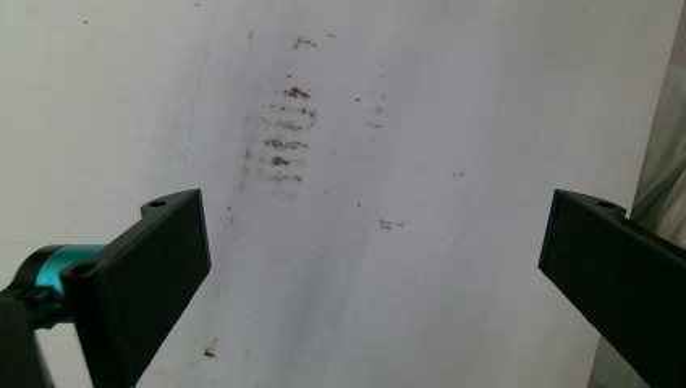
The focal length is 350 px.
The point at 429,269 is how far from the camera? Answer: 9.2 inches.
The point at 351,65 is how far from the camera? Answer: 9.0 inches.
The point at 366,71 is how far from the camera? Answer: 9.0 inches.
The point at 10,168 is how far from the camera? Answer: 8.9 inches.
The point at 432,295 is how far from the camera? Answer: 9.2 inches.
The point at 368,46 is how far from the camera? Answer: 9.0 inches.
